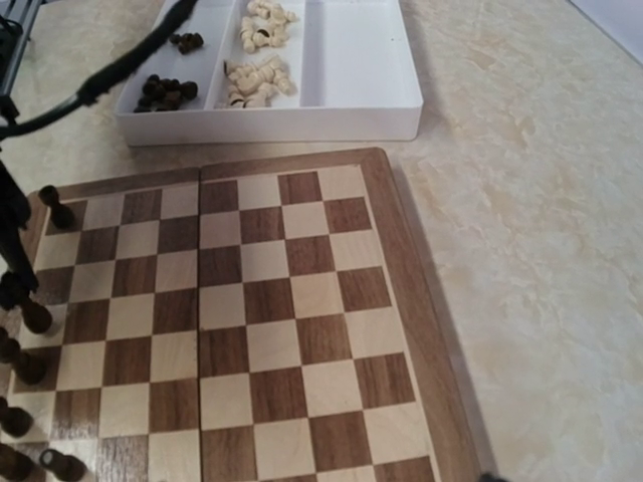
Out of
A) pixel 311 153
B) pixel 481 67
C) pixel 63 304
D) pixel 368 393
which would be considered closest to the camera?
pixel 368 393

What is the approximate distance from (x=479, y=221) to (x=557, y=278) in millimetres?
72

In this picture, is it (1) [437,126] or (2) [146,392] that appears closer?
(2) [146,392]

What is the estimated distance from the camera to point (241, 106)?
0.45m

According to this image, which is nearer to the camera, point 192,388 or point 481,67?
point 192,388

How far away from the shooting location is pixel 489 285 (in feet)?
1.13

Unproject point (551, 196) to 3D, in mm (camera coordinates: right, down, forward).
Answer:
(191, -37, 395)

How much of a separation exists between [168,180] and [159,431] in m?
0.19

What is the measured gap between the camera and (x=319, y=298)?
1.029 ft

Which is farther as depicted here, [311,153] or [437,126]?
[437,126]

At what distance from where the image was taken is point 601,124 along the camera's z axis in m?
0.45

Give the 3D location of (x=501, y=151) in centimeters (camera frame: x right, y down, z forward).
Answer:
(16.1, -7.8, 42.8)

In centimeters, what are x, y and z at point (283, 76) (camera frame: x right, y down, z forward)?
(-3.2, -15.9, 48.2)

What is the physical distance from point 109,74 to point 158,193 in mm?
214

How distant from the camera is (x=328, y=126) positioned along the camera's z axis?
1.391 feet

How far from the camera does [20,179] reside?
0.42 m

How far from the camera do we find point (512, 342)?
0.32 meters

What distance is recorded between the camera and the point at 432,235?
1.225 feet

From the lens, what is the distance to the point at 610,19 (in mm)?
577

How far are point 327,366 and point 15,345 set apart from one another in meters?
0.18

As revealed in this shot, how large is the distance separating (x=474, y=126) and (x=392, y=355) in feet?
0.84

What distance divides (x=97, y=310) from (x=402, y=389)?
0.19m

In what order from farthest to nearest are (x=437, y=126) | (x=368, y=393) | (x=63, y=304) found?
(x=437, y=126), (x=63, y=304), (x=368, y=393)
